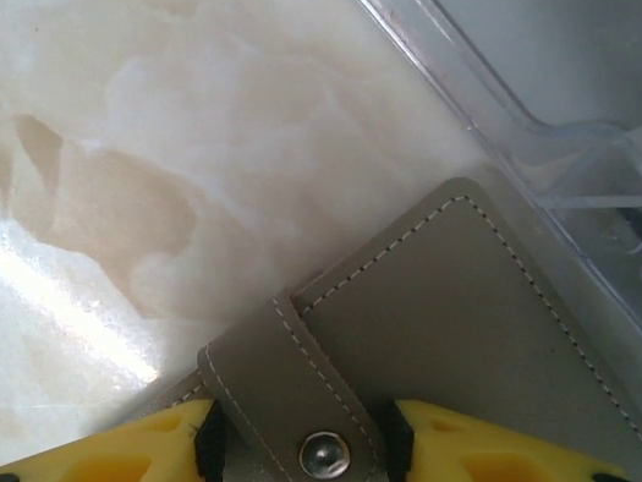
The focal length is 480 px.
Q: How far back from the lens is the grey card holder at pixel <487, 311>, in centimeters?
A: 9.4 centimetres.
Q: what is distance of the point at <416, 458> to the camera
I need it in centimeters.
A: 7.2 centimetres.
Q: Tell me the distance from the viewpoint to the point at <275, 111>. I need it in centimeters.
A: 9.3 centimetres.
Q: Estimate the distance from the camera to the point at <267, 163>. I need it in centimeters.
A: 9.5 centimetres.
